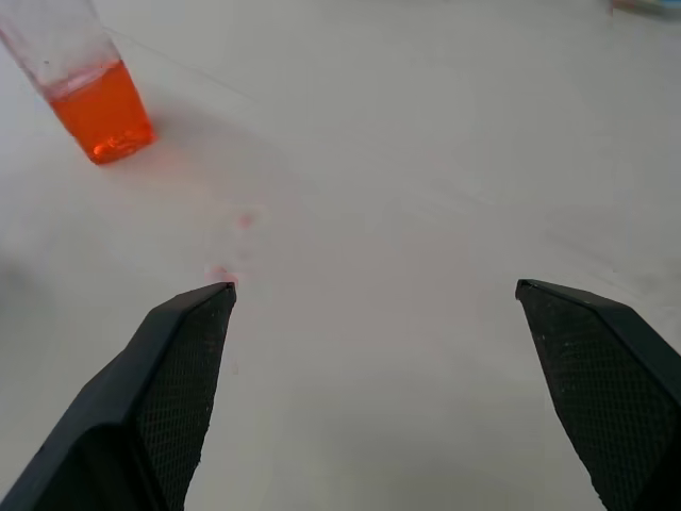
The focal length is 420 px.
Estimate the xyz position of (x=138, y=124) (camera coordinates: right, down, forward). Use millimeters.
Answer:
(-146, -98, 308)

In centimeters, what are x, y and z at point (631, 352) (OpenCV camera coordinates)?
(4.6, 1.5, 6.4)

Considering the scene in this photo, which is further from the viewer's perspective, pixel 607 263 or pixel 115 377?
pixel 607 263

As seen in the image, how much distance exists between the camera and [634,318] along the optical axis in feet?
0.24

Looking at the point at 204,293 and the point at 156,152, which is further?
the point at 156,152

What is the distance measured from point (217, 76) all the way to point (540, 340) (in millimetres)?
366

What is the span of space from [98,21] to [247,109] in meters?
0.12

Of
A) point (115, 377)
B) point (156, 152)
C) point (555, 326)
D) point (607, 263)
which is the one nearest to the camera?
point (115, 377)

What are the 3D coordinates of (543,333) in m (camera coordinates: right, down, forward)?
(0.046, 0.017, 0.092)

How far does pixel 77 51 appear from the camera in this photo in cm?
25.8

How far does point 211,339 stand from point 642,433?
0.08 metres

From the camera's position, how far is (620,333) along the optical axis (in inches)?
2.68

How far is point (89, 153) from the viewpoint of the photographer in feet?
0.99

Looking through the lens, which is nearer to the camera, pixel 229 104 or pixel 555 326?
pixel 555 326

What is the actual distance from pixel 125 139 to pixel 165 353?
0.29 metres

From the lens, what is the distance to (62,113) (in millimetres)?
274

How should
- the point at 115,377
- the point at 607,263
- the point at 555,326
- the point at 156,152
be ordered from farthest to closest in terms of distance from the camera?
the point at 156,152 → the point at 607,263 → the point at 555,326 → the point at 115,377

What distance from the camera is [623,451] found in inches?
2.58

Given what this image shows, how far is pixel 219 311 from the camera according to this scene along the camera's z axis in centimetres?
9.3

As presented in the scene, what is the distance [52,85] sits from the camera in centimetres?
26.0

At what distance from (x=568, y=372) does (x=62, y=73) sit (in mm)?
312

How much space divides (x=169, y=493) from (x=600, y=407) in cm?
7.2

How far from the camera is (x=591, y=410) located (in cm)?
7.4
